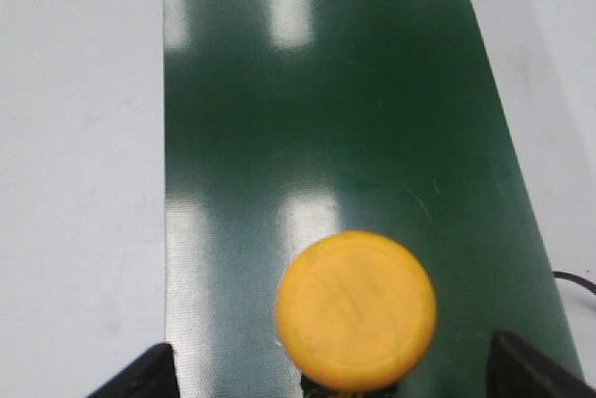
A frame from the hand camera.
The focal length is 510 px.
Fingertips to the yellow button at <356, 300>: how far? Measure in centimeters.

Approximately 4.0 cm.

